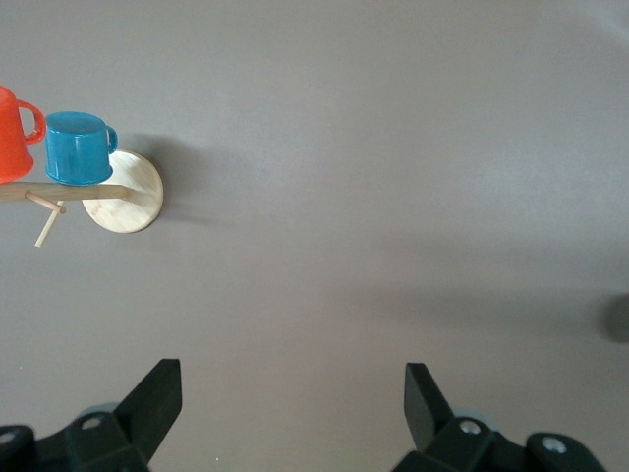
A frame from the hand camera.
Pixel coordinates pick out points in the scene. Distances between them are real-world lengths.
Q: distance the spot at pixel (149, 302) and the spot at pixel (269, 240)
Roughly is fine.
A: Around 23 centimetres.
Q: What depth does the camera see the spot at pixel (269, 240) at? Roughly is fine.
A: It's 61 centimetres away.
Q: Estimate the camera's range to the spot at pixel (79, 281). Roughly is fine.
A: Estimated at 63 centimetres.
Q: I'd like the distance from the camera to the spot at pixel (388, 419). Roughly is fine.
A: That's 64 centimetres.
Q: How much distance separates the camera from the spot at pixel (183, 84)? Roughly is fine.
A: Roughly 59 centimetres.
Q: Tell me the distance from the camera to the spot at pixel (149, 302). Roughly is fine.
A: Estimated at 63 centimetres.
